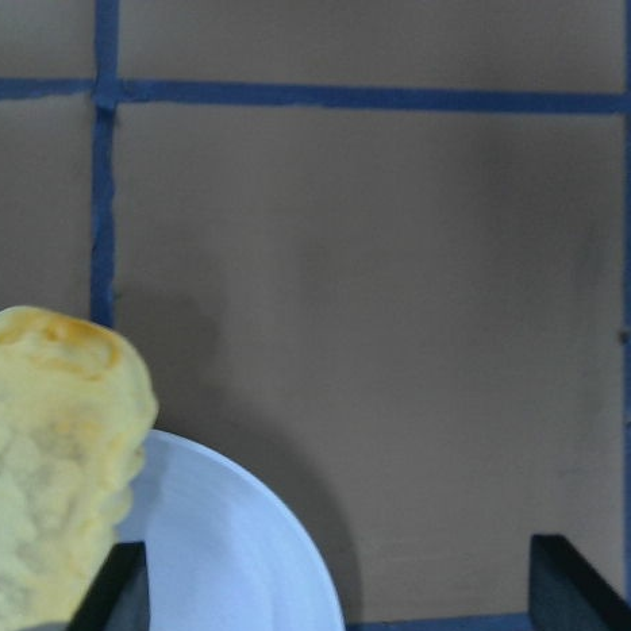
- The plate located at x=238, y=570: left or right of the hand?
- The plate located at x=238, y=570? left.
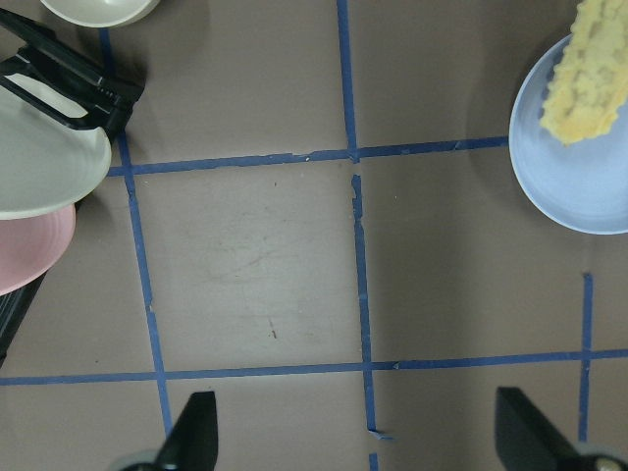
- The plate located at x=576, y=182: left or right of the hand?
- The plate located at x=576, y=182? right.
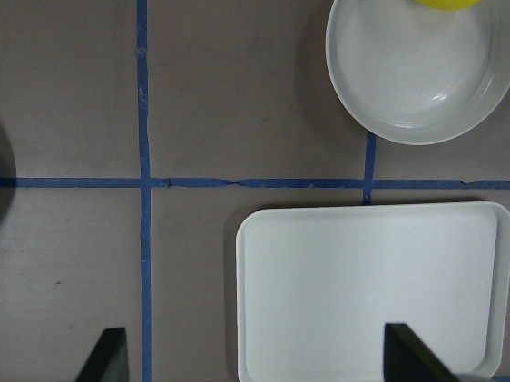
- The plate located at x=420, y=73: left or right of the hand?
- The plate located at x=420, y=73? right.
